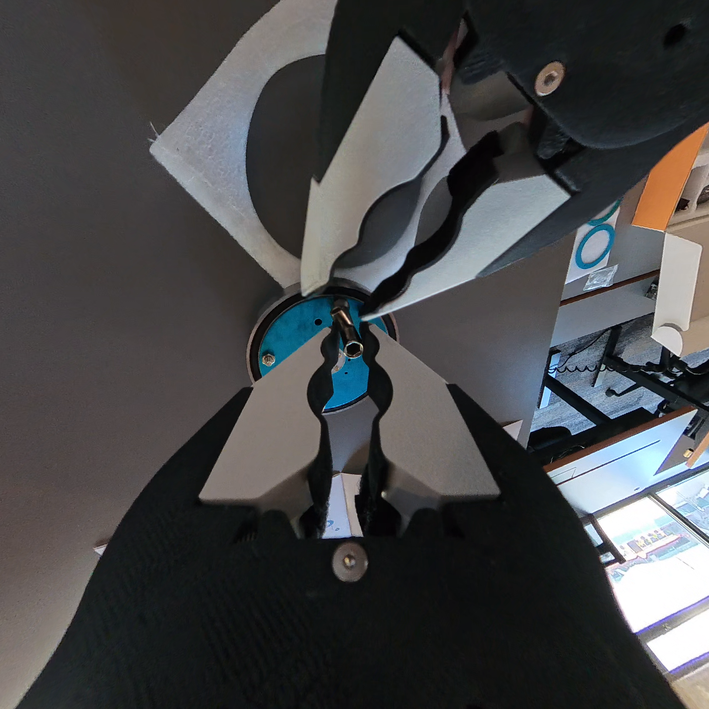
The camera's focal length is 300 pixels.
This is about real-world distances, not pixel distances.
pixel (373, 463) → pixel (75, 204) length ... 17 centimeters
measured depth of pixel (411, 486) ... 7 centimeters
point-to-point distance pixel (6, 230)–pixel (616, 419) ... 211 centimeters
